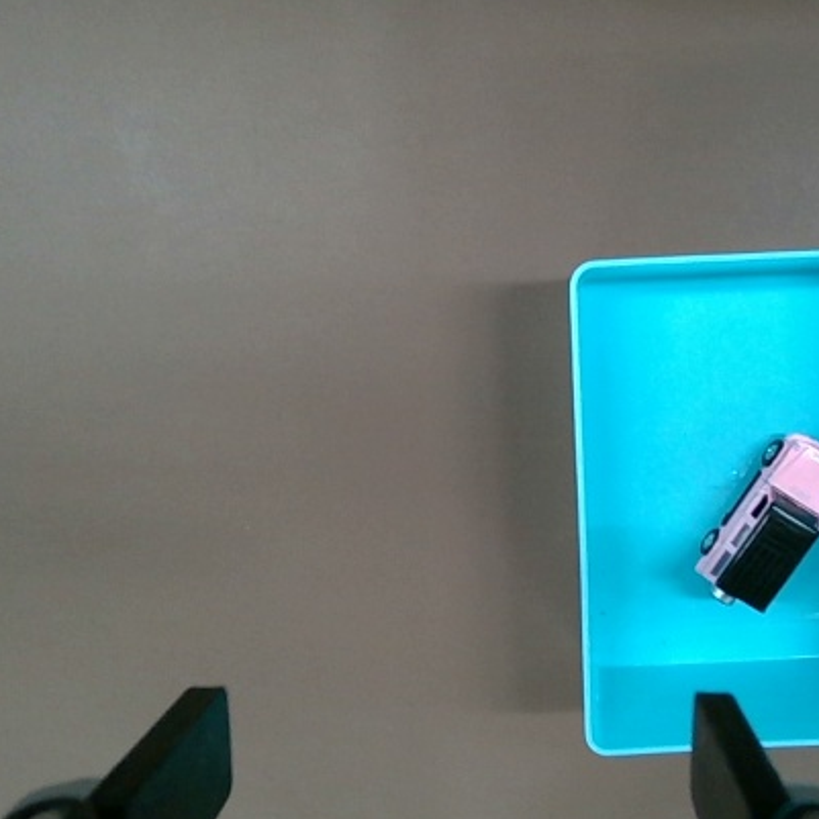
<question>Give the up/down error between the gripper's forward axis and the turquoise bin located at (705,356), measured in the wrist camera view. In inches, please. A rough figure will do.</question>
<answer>2 up</answer>
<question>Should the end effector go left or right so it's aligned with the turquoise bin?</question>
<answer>right</answer>
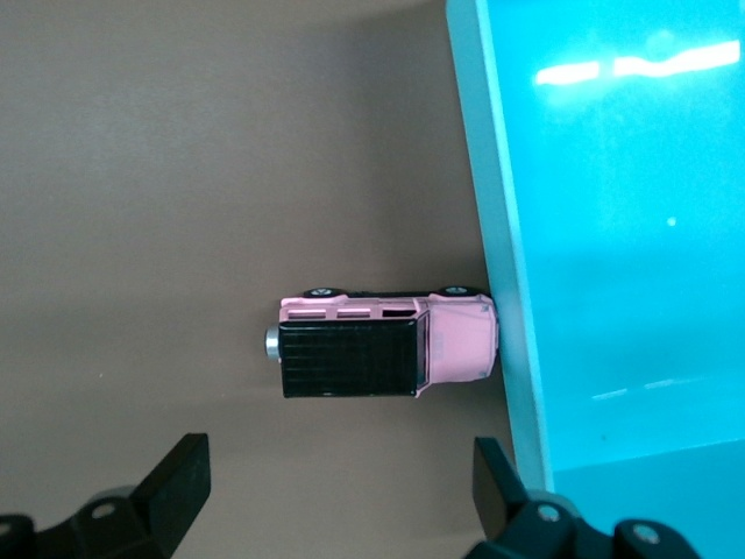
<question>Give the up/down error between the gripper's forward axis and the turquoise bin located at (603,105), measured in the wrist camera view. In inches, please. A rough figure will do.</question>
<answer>6 up</answer>
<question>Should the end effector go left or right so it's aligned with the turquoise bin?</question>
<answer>right</answer>
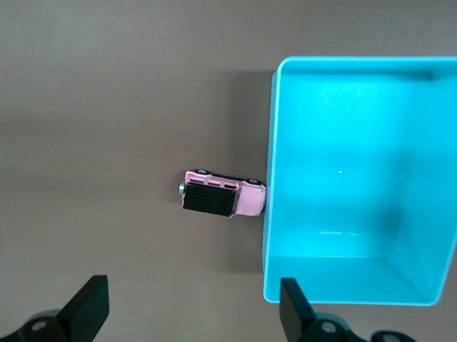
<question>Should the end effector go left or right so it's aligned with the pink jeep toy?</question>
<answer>right</answer>
